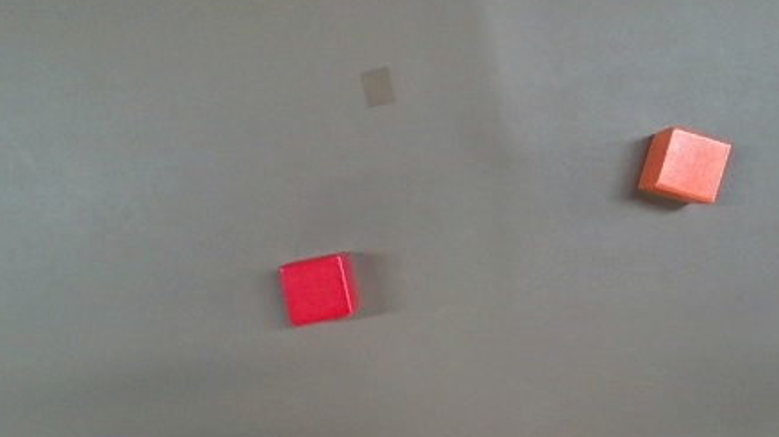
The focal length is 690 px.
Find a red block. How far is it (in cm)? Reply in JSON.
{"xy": [318, 284], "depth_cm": 54.0}
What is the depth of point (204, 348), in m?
0.588
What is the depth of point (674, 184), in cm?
54.0
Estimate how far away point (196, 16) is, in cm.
56.4
